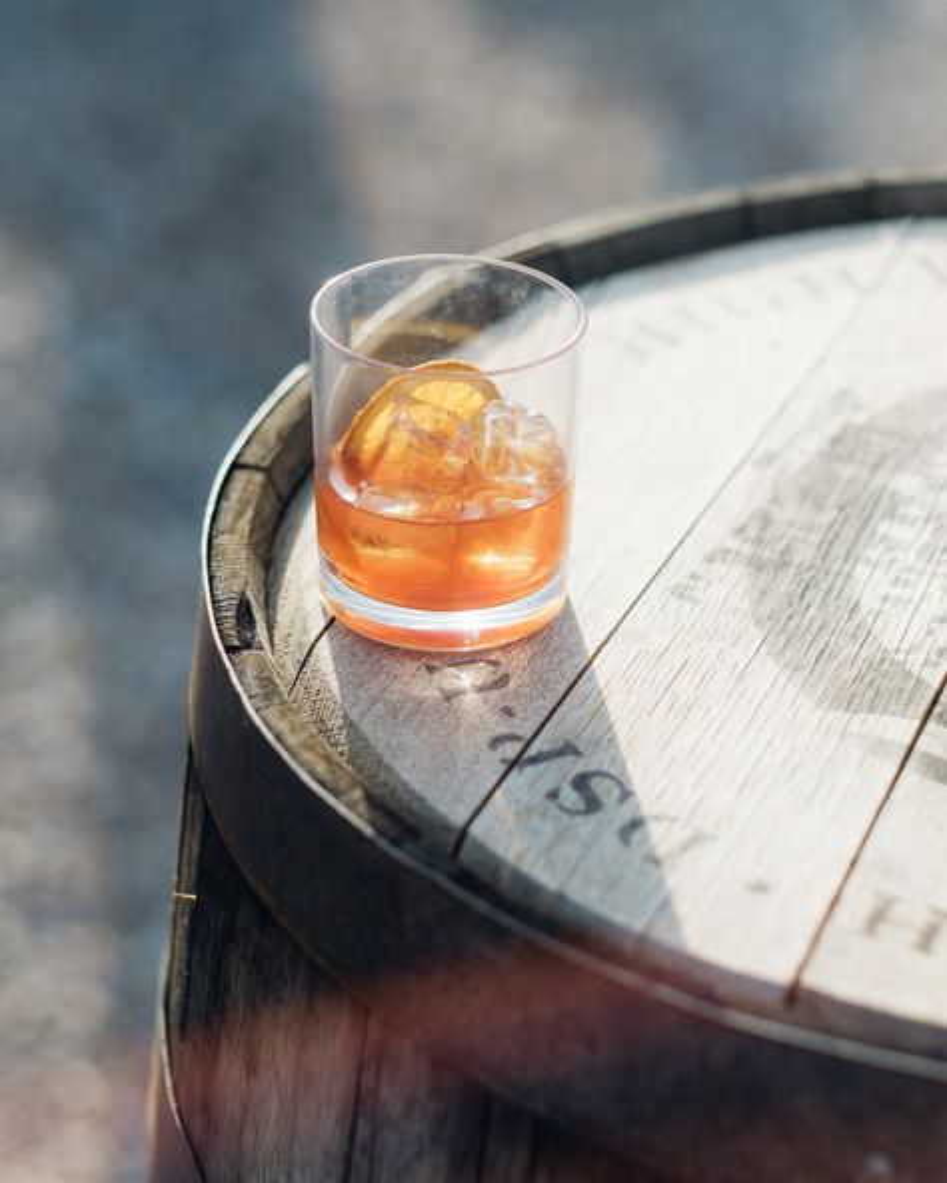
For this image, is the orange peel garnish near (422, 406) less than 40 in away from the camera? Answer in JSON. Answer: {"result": true}
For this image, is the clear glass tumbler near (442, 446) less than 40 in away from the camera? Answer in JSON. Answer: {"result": true}
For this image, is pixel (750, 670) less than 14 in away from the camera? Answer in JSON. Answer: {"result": false}
